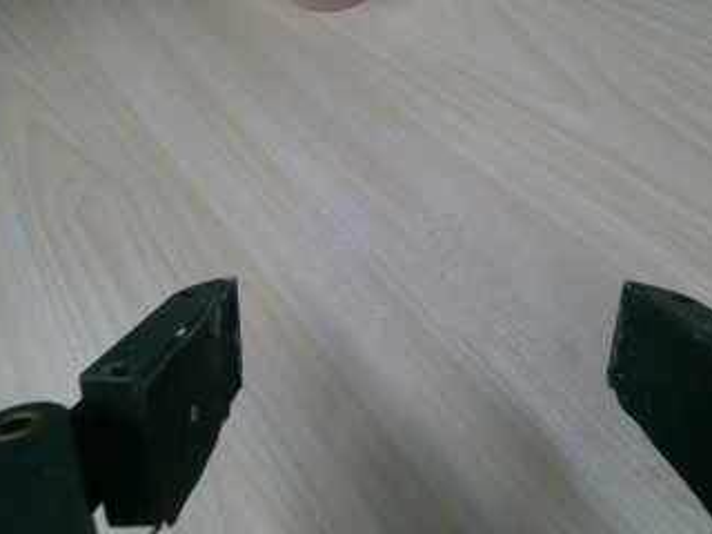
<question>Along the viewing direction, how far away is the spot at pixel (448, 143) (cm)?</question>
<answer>roughly 17.7 cm</answer>
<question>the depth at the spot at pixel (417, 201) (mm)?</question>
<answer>roughly 167 mm</answer>
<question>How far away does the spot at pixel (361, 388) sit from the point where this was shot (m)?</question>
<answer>roughly 0.141 m</answer>
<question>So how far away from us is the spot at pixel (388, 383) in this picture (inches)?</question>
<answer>roughly 5.5 in</answer>
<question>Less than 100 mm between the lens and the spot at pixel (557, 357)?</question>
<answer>nope</answer>
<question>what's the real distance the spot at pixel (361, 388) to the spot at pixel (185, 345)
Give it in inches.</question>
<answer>roughly 2.9 in</answer>
